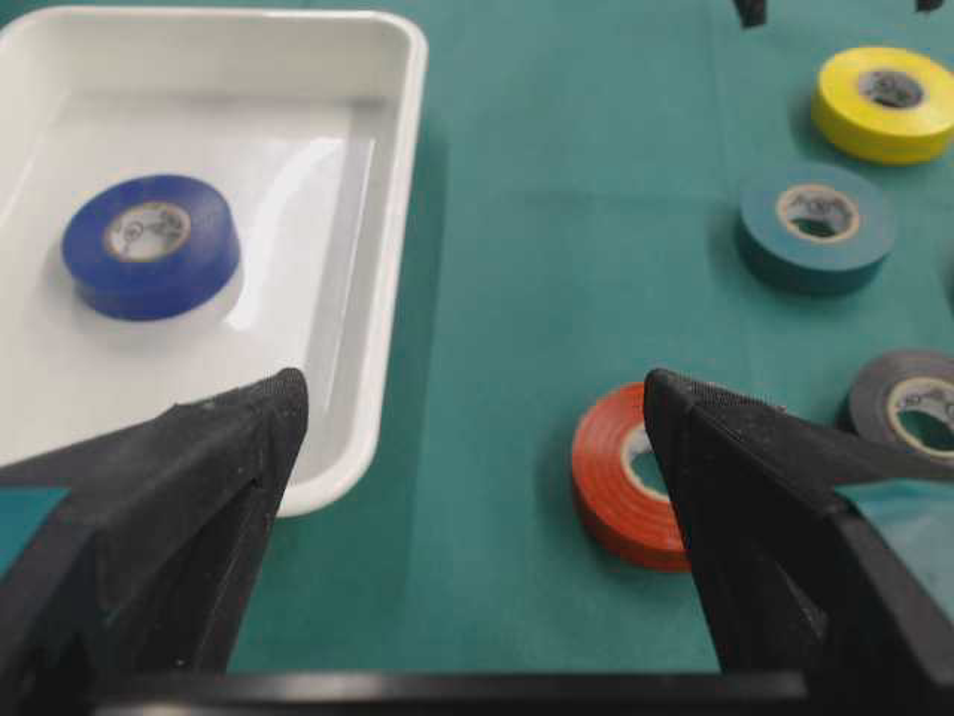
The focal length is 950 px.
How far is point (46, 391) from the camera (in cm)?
39.6
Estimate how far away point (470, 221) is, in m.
0.46
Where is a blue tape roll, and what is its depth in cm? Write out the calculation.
Location: (151, 249)
Edges: (72, 274), (232, 221)
Size in the image = √((232 − 72)² + (274 − 221)²) = 169 px
Real size ≈ 7.2 cm
Distance from the camera = focal length × real size ÷ size in the image = 950 × 7.2 ÷ 169 = 40.5 cm
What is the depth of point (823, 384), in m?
0.40
